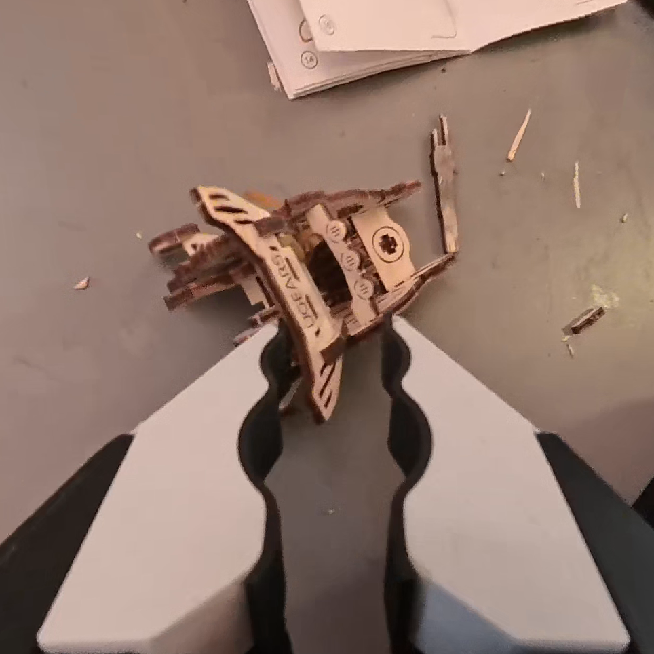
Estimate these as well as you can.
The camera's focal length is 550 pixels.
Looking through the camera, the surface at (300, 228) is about seventeen centimetres away.
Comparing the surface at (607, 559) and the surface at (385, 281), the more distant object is the surface at (385, 281).
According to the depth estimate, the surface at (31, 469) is seventeen centimetres from the camera.
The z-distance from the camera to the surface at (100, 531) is seven centimetres.
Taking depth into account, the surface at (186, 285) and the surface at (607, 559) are fourteen centimetres apart.
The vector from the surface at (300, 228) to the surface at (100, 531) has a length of eleven centimetres.
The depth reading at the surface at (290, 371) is sixteen centimetres.
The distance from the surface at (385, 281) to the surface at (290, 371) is five centimetres.
